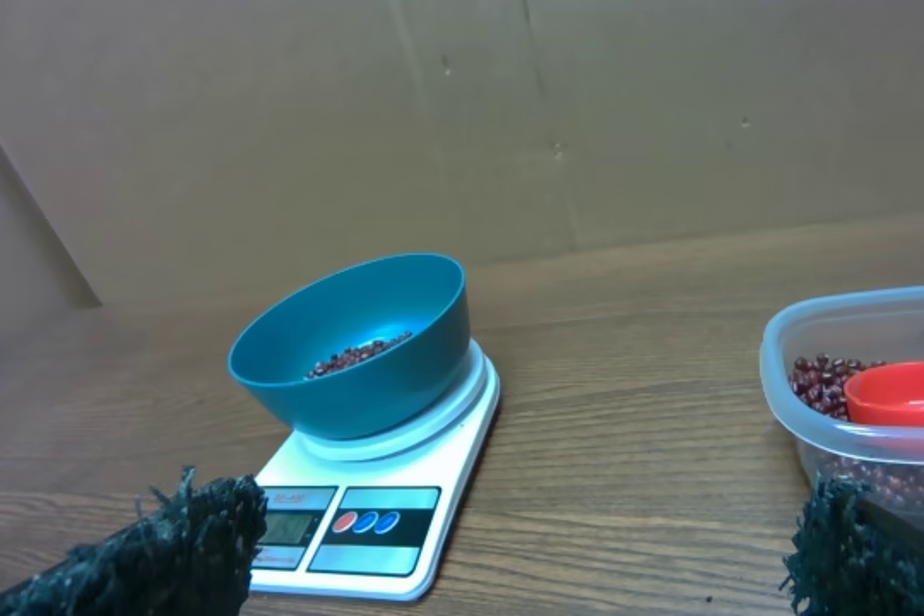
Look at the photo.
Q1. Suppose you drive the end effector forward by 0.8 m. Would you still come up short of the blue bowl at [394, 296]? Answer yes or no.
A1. No.

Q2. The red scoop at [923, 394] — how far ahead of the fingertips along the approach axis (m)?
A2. Approx. 0.162 m.

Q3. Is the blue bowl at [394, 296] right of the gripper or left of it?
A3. Left.

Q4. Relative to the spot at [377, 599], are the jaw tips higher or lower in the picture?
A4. Higher.

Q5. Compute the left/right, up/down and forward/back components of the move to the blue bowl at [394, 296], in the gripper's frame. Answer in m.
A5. 0.121 m to the left, 0.114 m down, 0.353 m forward.

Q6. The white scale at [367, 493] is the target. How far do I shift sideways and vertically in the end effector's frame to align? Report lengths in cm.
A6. 10.6 cm to the left, 17.6 cm down.

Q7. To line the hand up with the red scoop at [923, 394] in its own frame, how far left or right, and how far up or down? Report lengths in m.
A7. 0.193 m to the right, 0.084 m down.

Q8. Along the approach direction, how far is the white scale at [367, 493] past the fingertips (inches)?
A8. Approx. 7.5 in.

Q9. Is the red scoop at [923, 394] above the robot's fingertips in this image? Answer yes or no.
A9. Yes.

